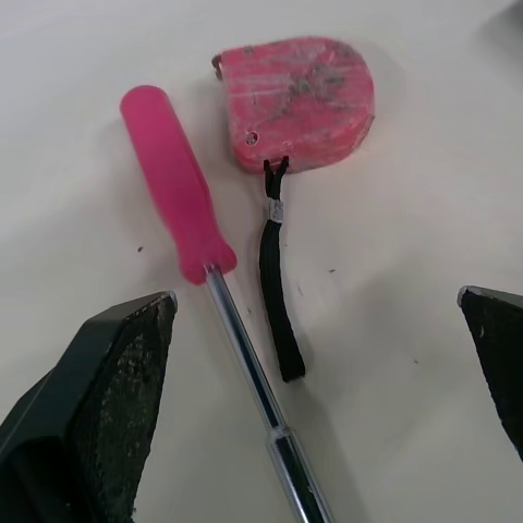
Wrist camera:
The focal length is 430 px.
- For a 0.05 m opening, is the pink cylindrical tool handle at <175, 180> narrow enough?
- yes
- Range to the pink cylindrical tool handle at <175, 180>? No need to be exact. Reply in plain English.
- 0.15 m.
